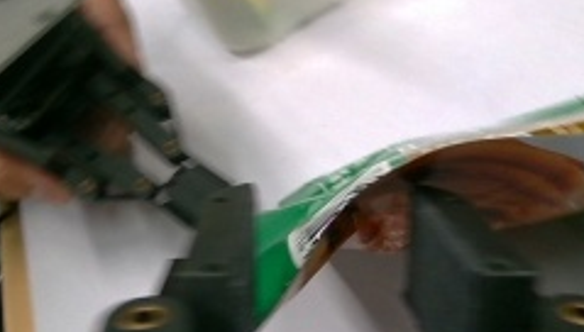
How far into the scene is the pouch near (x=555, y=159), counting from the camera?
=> Approximately 102 millimetres.
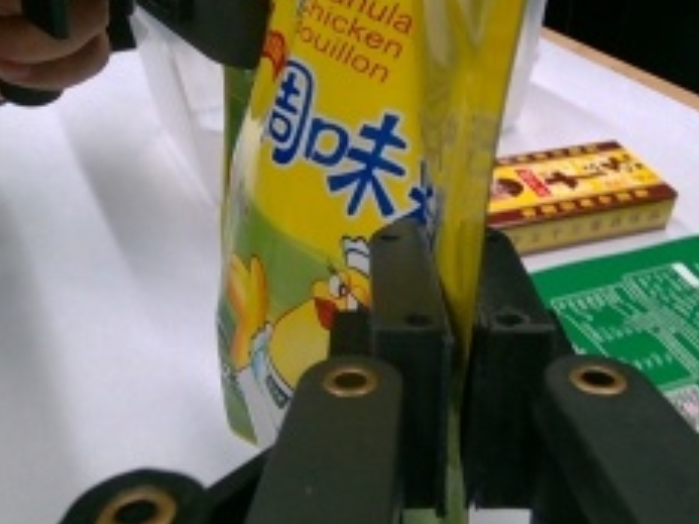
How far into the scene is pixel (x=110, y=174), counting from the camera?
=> Approximately 386 millimetres.
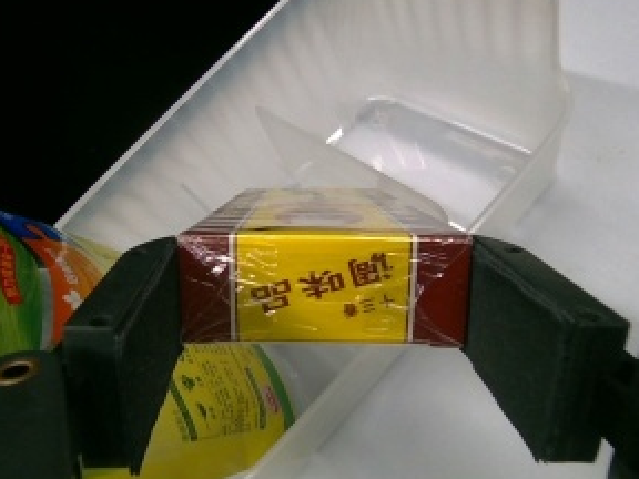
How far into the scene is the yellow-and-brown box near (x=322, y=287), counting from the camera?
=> Approximately 90 millimetres.
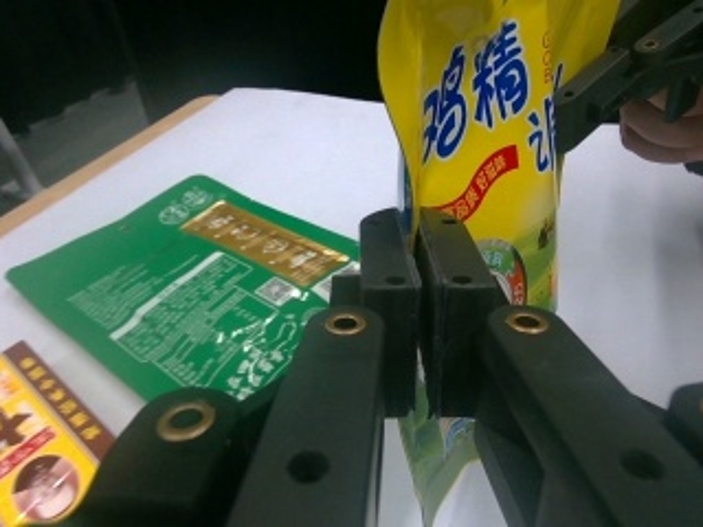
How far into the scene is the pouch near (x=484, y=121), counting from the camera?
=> Approximately 115 millimetres.
